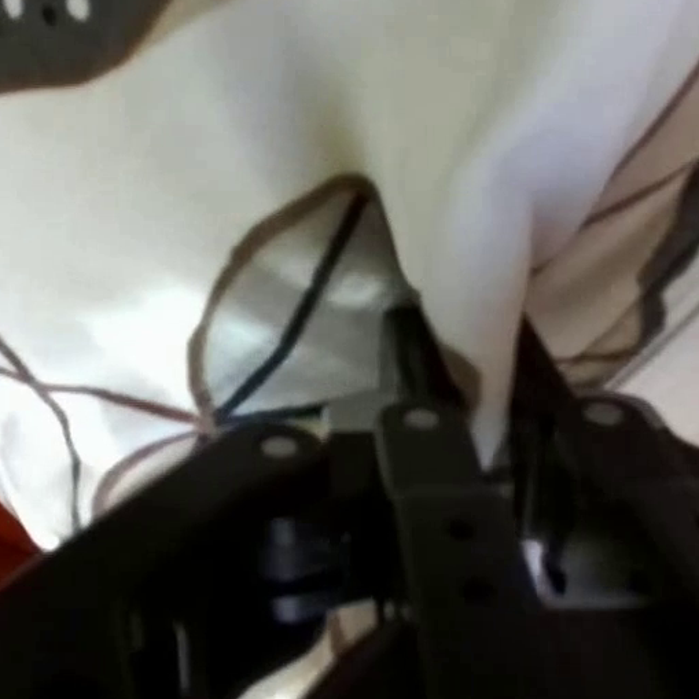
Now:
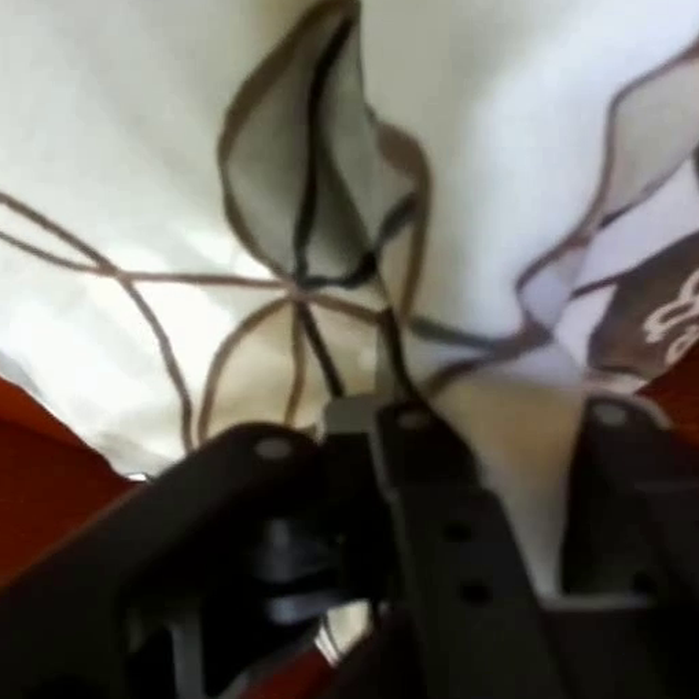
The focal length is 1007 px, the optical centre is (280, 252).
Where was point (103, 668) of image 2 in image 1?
on the gripper
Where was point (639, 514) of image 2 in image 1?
on the gripper
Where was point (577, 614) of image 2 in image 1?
on the gripper
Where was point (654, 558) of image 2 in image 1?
on the gripper
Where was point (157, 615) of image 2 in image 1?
on the gripper
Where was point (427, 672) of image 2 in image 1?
on the gripper
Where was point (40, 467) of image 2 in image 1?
out of view
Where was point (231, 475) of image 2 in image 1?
on the gripper
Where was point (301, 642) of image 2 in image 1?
on the gripper
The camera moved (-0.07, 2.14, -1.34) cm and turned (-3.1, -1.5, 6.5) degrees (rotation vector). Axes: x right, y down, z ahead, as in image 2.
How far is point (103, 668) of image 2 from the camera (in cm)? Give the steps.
Match in image 1: it moves with the camera, so can't triangulate
Estimated depth: about 8.7 cm
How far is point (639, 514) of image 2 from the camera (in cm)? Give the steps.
Match in image 1: it moves with the camera, so can't triangulate
Estimated depth: about 10.1 cm
